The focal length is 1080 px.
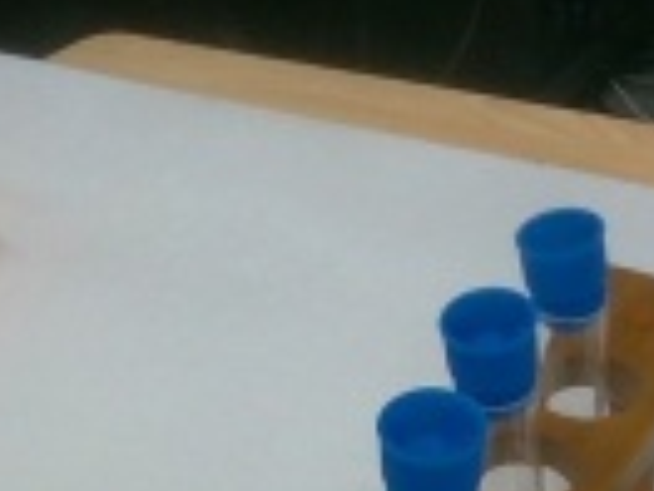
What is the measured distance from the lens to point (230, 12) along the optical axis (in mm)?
1821

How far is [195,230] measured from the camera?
1.575 ft

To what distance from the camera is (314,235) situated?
1.519 feet

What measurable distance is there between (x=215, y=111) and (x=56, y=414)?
252 millimetres

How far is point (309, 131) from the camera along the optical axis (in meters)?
0.554

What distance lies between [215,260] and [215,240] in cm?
1.6

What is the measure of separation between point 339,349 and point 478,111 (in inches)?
9.62

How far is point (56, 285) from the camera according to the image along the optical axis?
0.452 meters

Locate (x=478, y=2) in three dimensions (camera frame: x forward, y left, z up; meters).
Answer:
(1.685, -0.224, 0.360)

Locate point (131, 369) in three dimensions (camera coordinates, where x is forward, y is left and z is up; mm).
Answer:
(394, 73, -46)

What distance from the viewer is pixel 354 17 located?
1.735 m

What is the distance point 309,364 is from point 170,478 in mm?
70

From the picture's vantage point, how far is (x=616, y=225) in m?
0.444

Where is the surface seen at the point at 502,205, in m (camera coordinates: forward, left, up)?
(0.467, -0.074, 0.016)

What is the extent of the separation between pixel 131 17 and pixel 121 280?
1354mm

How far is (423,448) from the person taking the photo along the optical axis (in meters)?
0.163

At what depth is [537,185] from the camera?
0.481 metres

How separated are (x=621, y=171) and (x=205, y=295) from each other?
0.710ft
